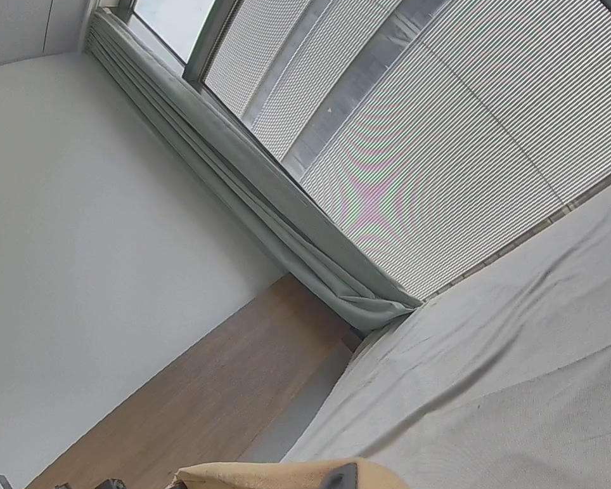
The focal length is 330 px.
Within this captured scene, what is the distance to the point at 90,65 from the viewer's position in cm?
183.2

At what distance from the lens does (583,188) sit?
850 millimetres

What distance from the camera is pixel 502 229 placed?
3.445ft

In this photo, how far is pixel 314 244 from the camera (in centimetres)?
140.2

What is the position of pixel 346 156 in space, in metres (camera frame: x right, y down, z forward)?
(0.158, -0.358, 1.322)

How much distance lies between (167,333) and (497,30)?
1529 mm

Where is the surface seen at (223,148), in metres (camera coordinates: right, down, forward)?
(-0.370, -0.432, 1.472)

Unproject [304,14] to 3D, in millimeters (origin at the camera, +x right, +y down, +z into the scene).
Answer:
(-32, -944, 1241)

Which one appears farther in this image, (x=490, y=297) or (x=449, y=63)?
(x=449, y=63)

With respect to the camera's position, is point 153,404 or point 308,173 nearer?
point 153,404

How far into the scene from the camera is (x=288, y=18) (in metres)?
1.285

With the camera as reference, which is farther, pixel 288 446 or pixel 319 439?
pixel 288 446

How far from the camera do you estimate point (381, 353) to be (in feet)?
3.650

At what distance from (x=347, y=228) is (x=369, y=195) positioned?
0.582ft

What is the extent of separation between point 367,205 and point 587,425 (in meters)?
1.137

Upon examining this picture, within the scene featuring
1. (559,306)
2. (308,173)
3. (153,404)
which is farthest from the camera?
(308,173)

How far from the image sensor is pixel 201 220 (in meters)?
1.550

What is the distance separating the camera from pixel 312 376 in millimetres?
1261

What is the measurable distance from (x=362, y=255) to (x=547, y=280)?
783 millimetres

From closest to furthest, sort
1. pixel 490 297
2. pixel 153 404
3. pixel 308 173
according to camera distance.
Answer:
pixel 490 297
pixel 153 404
pixel 308 173

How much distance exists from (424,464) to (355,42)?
52.73 inches

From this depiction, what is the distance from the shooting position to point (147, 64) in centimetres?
156.2

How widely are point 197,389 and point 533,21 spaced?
1.631 m
